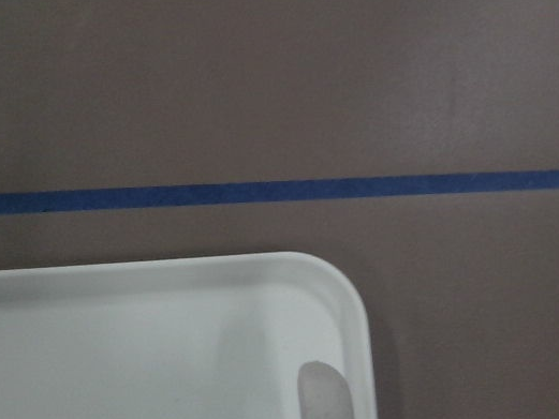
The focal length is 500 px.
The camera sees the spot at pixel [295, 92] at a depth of 25 centimeters.
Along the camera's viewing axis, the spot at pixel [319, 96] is 25 centimeters out.
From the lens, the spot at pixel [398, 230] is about 23 centimeters away.
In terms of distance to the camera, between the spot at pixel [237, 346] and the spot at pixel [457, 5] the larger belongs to the spot at pixel [457, 5].
